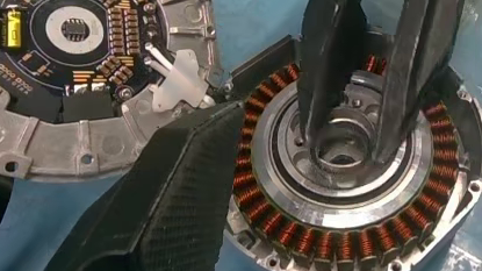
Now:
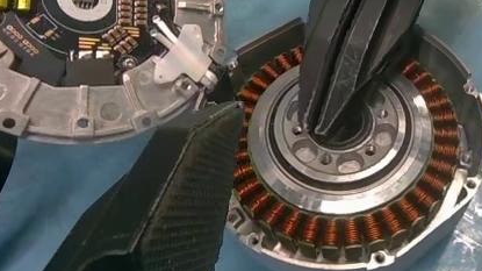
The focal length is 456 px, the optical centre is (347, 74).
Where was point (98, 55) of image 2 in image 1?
[93, 87]
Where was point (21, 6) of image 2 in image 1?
[11, 43]
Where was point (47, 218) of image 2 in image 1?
[45, 246]
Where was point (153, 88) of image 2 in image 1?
[153, 117]
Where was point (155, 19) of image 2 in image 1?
[147, 46]
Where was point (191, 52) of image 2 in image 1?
[187, 78]
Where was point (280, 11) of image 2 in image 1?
[273, 27]
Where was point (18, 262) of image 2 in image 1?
out of view
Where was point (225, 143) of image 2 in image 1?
on the gripper
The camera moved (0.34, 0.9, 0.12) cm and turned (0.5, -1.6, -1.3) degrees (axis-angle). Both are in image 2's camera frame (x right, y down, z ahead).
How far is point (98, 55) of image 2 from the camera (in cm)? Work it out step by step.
Match in image 1: (93, 87)
Lens distortion: small
Without the rotation = (93, 87) rotated by (-0.5, 1.6, 1.3) degrees = (109, 85)
Disparity in y = 85 - 55 = 30 px
Pixels from centre = 85 - 74 = 11 px
Depth = (focal length * move down - pixels from centre * move ahead) / disparity = (456 * 0.9 - 11 * 0.12) / 30 = (410.4 - 1.32) / 30 = 409.08 / 30 = 13.6 cm
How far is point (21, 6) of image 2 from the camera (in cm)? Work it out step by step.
Match in image 1: (11, 43)
Lens distortion: too large to triangulate
Depth by eye ~ 12.3 cm
